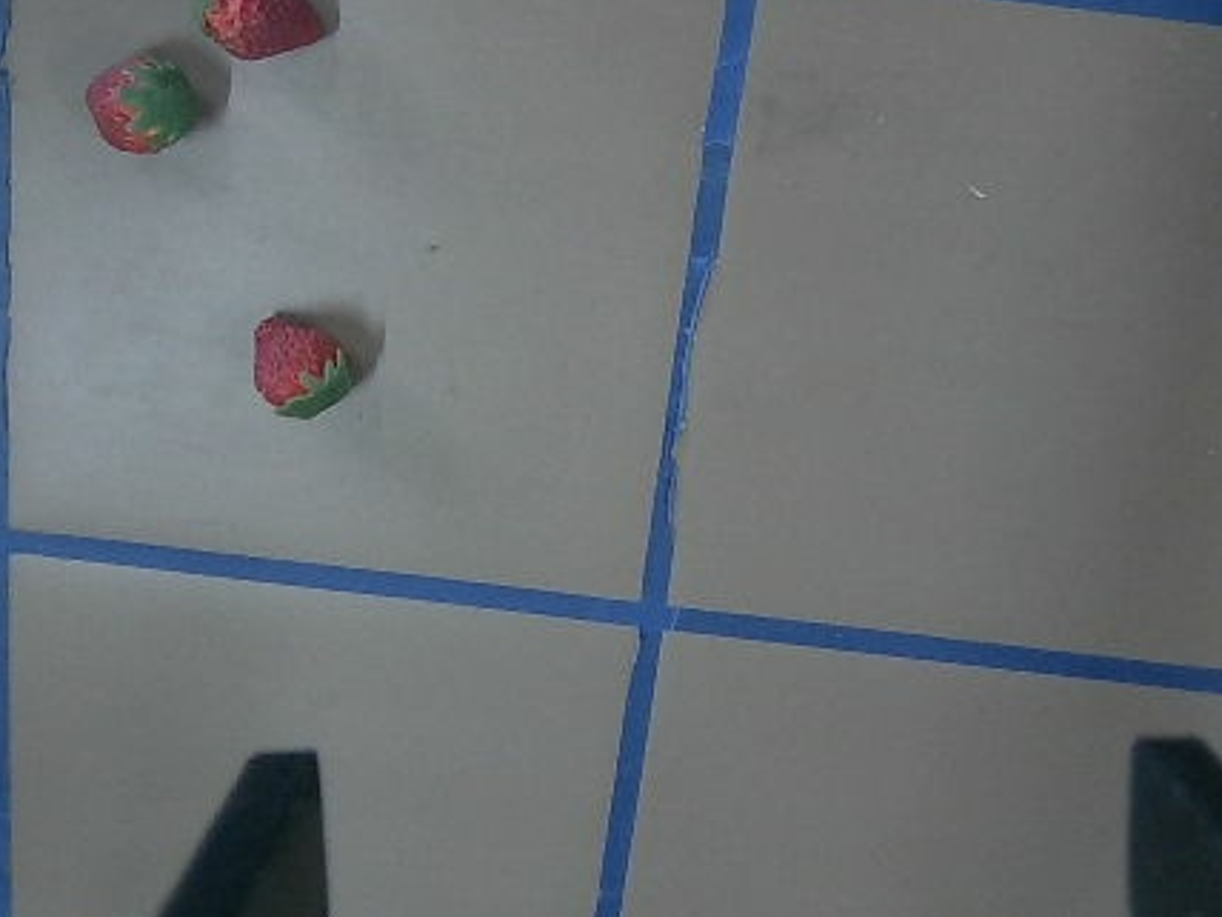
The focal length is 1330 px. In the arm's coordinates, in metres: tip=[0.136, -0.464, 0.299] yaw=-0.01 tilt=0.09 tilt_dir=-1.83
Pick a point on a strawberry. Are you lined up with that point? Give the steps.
Strawberry: pixel (255, 9)
Spot straight below the gripper: (681, 298)
Error right in the image ~ -0.131 m
Error up in the image ~ 0.100 m
Image right, in the arm's axes = (cos(yaw), sin(yaw)) = (cos(-0.01), sin(-0.01)) = (1.000, -0.010)
Image up, in the arm's axes = (-sin(yaw), cos(yaw)) = (0.010, 1.000)
Move = error right * image right + error up * image up = -0.131 * (1.000, -0.010) + 0.100 * (0.010, 1.000) = (-0.130, 0.101) m
Goal = tip + move = (0.136, -0.464) + (-0.130, 0.101) = (0.006, -0.363) m
Length of the move = sqrt((-0.130)**2 + 0.101**2) = 0.165 m
Lined up (within 0.02 m)? 0.165 >= 0.02, so no
